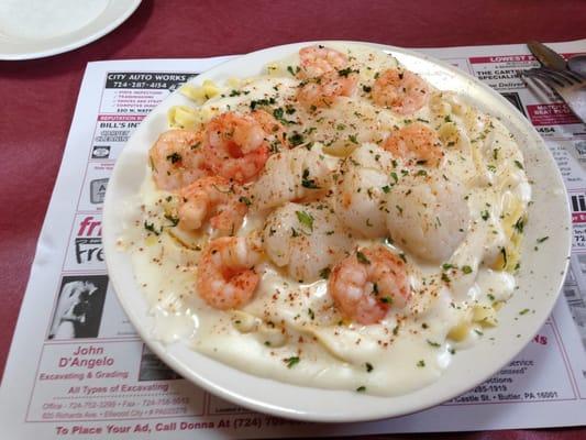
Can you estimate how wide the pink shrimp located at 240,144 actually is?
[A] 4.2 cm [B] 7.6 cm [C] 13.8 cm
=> [A]
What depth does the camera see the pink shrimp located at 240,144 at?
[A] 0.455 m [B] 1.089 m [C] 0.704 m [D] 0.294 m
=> [A]
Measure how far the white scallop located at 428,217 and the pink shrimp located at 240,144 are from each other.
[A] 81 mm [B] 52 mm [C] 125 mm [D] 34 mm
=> [C]
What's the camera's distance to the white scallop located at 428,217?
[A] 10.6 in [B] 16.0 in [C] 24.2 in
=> [B]
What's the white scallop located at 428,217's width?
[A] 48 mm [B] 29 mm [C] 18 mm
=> [A]
